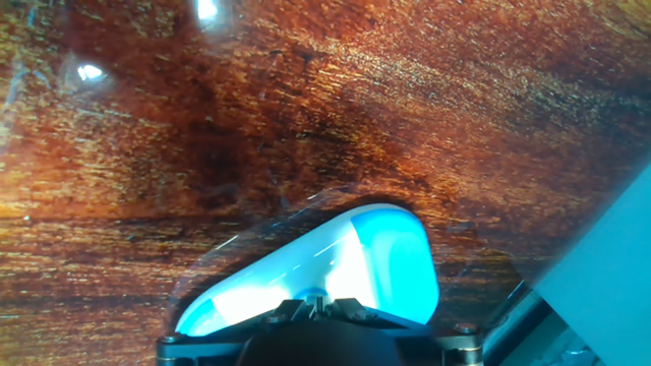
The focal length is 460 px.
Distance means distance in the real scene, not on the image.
### Could you work out the distance between point (322, 68) and point (461, 319)? A rough figure will do. Use a full sentence.
The Euclidean distance from point (322, 68) to point (461, 319) measures 315 mm.

### Which has the larger depth value, point (461, 319) or point (322, 68)? Use a full sentence.
Of point (461, 319) and point (322, 68), the more remote from the camera is point (461, 319).

### Point (108, 140) from point (602, 139), distance? A rough figure will do. Use a full sentence.
The 3D distance between point (108, 140) and point (602, 139) comes to 339 mm.

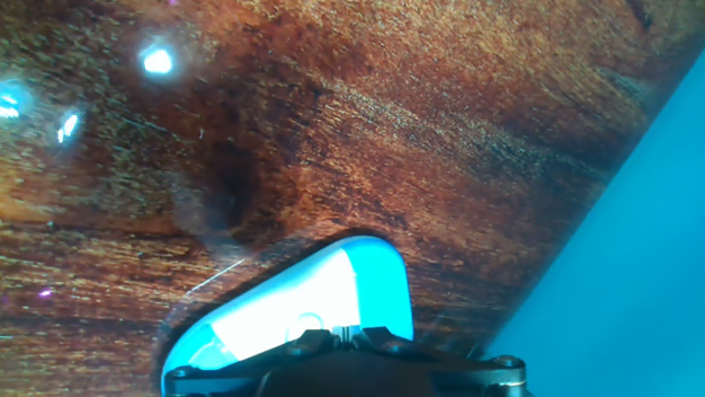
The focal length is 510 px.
### Could you work out the distance between point (186, 363) and point (417, 29)? A rough figure will do. Use a full sentence.
The Euclidean distance from point (186, 363) to point (417, 29) measures 227 mm.

### Point (442, 56) from point (268, 276), distance? A rough figure will do. Use a full sentence.
The 3D distance between point (442, 56) and point (268, 276) comes to 170 mm.

